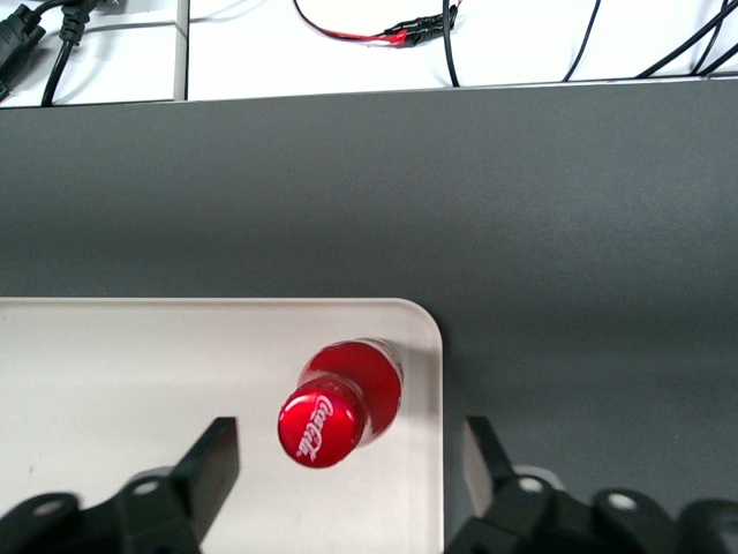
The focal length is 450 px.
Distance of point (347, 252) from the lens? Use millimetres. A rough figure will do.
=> 337
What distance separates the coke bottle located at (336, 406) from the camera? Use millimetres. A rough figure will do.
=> 146
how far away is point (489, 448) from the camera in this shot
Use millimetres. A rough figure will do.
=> 119
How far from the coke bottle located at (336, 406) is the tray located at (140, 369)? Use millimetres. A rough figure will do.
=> 253
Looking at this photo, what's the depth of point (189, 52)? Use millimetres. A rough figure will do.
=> 385
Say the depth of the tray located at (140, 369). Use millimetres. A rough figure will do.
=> 335
